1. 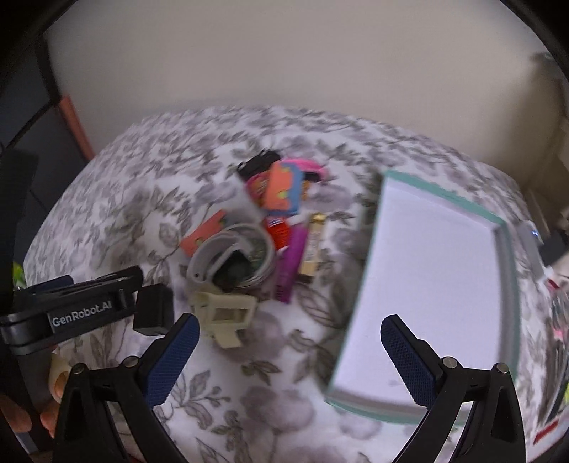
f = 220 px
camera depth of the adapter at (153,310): 18.6 cm.
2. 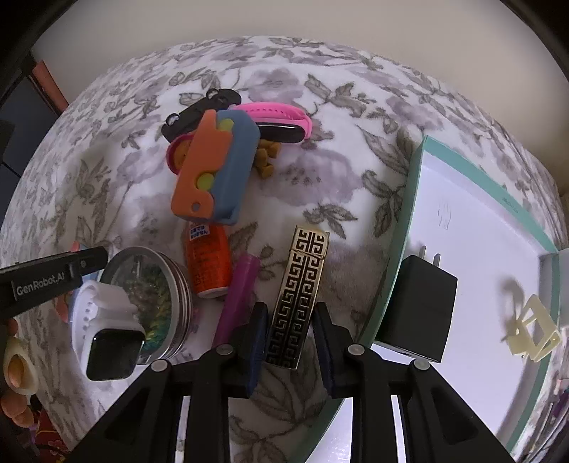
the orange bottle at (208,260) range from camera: 11.7 cm.
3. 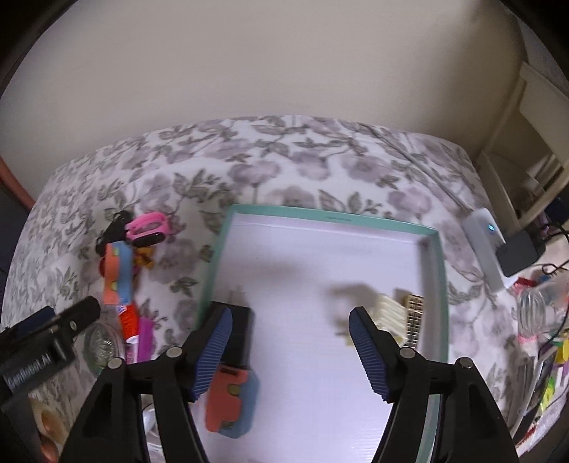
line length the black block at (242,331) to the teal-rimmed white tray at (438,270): 20.2 cm.
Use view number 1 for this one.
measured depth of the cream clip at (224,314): 18.6 cm.
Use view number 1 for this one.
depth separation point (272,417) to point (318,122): 24.3 cm.
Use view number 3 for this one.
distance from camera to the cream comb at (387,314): 15.1 cm.
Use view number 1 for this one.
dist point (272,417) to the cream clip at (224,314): 10.7 cm.
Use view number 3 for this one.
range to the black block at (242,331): 16.8 cm.
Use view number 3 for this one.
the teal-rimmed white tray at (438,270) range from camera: 19.2 cm.
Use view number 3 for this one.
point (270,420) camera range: 15.5 cm.
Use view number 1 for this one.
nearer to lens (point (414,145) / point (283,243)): Point (283,243).
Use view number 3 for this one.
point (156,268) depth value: 22.7 cm.
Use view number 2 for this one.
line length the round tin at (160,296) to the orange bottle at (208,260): 3.4 cm.
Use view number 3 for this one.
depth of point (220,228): 24.5 cm.
